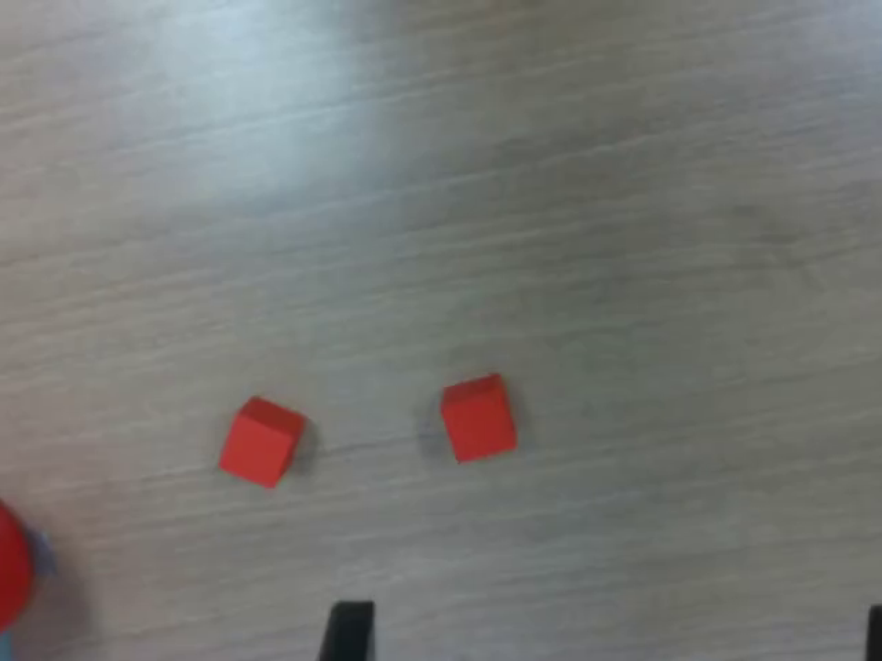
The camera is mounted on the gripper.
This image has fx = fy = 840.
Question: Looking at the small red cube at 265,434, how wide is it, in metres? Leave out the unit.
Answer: 0.028

